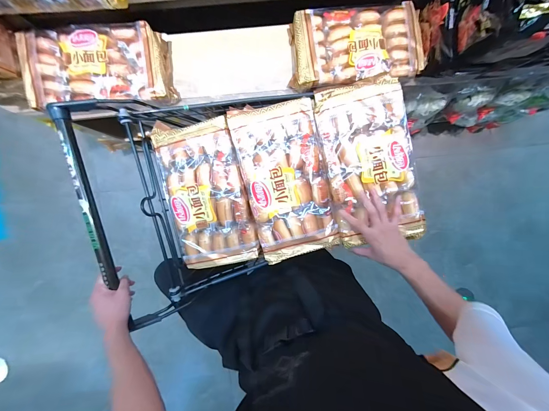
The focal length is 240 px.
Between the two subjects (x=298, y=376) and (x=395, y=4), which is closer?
(x=298, y=376)

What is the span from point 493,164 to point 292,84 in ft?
5.188

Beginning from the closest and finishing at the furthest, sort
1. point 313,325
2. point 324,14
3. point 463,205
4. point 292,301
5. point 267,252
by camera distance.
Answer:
point 313,325 < point 292,301 < point 267,252 < point 324,14 < point 463,205

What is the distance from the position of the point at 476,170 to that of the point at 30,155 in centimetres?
273.3

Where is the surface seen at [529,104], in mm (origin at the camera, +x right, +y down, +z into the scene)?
(1026, -409, 952)

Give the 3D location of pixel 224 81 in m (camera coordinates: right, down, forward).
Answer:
(-0.150, -0.372, 0.709)

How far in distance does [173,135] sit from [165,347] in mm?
1359

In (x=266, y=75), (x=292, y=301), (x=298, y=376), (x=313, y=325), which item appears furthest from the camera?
(x=266, y=75)

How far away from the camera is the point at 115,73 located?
0.596 metres

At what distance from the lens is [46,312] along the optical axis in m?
1.528

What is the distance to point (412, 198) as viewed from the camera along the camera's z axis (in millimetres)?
525

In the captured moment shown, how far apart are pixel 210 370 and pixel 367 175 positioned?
141.0 centimetres

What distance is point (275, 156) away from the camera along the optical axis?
53.8cm

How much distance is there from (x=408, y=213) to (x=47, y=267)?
208.2cm

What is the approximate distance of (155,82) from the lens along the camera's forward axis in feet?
1.960

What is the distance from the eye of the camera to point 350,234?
54.9 cm

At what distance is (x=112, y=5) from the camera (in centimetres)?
50.8

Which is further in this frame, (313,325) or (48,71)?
(48,71)

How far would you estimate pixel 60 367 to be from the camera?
5.255 ft

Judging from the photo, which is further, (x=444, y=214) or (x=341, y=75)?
(x=444, y=214)

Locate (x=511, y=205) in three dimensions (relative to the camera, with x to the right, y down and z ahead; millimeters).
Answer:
(1459, 3, 1451)

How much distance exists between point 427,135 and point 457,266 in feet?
3.134

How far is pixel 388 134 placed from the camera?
515 mm
